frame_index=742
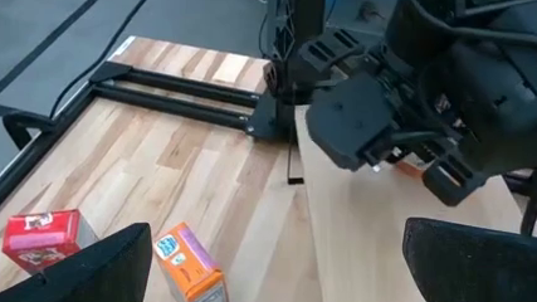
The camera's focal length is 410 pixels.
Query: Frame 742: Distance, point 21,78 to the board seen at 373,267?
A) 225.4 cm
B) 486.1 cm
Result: A
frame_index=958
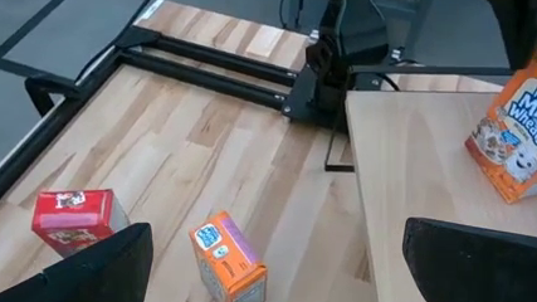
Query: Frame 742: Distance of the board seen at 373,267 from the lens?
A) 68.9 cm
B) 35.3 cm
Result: B
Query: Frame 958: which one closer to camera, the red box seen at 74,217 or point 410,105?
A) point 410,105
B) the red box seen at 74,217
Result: B
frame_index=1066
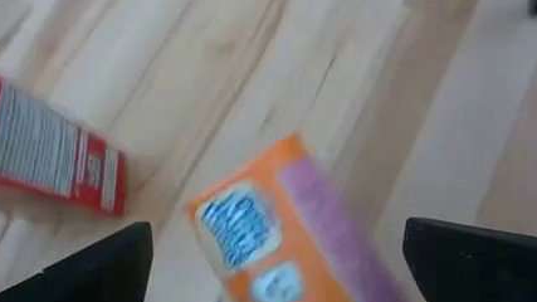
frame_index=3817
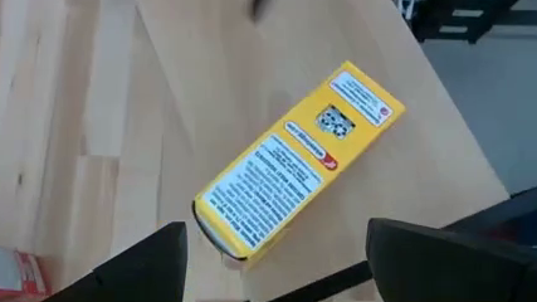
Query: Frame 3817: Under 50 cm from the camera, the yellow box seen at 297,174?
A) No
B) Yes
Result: B
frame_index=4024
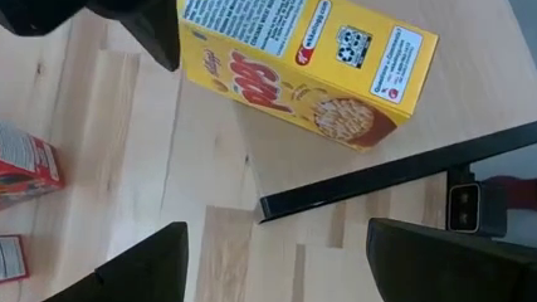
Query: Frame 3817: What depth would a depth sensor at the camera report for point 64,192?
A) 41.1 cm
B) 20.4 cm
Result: A
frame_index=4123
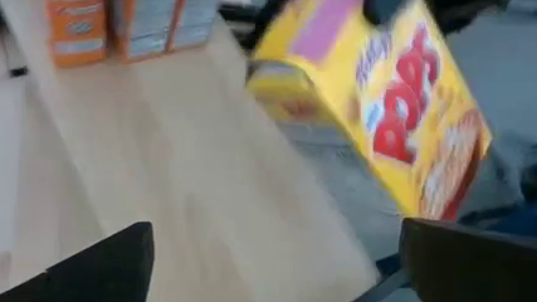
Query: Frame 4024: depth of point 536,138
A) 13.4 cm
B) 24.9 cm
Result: B
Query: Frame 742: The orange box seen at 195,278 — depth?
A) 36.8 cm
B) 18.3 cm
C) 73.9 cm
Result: A
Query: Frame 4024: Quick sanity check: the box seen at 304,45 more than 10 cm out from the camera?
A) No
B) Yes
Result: B
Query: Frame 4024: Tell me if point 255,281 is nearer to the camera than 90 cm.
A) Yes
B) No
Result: A
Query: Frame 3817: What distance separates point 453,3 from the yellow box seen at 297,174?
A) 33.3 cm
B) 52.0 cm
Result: B
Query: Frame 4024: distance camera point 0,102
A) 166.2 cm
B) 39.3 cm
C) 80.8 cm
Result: B
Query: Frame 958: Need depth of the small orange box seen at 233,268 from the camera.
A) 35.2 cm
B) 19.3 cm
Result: A
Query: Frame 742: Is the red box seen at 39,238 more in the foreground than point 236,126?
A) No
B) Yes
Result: B
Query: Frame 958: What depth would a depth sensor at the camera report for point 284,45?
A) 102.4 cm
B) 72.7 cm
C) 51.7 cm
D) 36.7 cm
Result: B
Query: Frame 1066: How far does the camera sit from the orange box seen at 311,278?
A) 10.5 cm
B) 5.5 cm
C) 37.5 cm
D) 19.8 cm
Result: A
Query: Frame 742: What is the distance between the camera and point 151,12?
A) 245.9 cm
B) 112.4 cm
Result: A
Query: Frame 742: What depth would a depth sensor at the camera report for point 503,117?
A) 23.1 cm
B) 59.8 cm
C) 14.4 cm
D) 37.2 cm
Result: A
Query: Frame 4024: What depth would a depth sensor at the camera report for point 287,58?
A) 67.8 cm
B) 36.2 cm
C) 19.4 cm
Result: C
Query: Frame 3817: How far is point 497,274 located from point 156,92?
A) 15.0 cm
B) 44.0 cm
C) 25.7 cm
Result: B
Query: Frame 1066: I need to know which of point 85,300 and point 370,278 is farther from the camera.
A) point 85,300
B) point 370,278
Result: B
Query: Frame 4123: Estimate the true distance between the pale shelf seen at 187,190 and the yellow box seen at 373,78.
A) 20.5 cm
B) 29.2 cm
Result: A
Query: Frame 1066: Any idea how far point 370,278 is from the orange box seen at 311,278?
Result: 1.5 cm
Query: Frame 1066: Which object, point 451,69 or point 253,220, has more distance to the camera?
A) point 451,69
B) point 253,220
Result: A
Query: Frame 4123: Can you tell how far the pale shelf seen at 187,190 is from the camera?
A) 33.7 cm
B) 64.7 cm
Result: A
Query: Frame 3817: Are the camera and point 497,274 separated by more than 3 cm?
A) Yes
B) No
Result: A
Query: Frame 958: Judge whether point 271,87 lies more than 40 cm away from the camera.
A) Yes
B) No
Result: A
